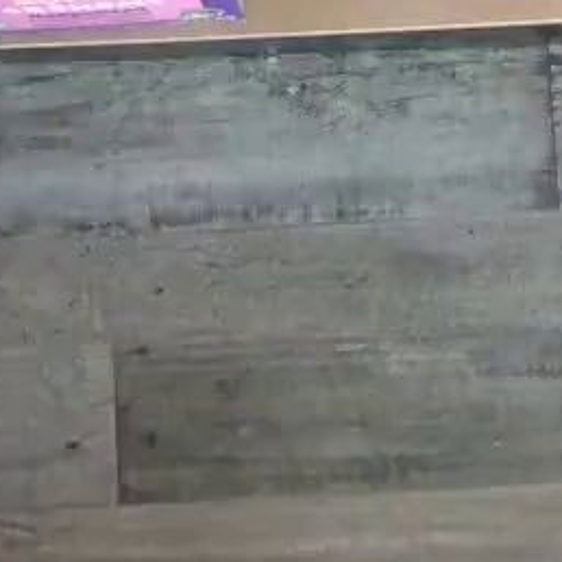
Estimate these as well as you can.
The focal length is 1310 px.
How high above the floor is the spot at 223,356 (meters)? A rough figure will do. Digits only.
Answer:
0.00
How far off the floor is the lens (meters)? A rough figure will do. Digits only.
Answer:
0.69
